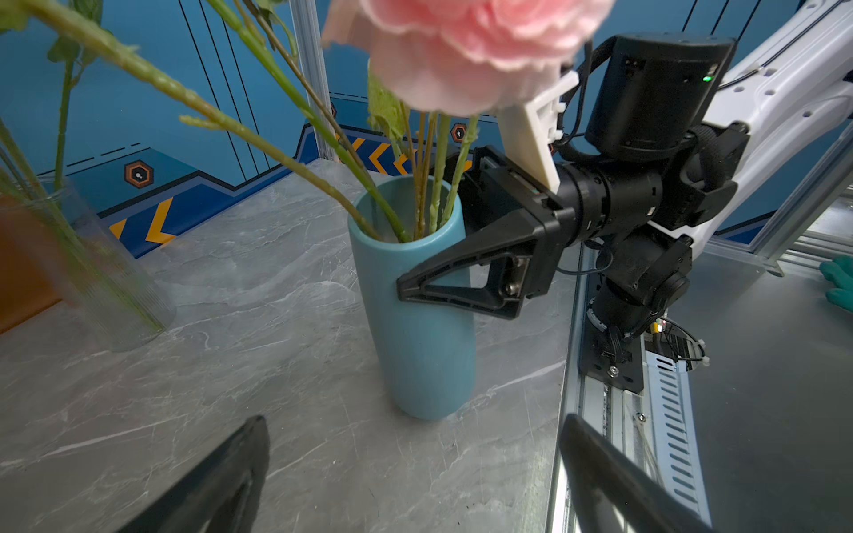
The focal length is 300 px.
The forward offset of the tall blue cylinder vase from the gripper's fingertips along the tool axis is 108 millimetres.
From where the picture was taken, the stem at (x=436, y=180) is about 193 millimetres away.
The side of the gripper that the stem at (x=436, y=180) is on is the right.
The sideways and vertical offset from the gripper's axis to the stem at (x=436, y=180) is 16 millimetres right and 45 millimetres up.
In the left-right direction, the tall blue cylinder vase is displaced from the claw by 9 millimetres right.
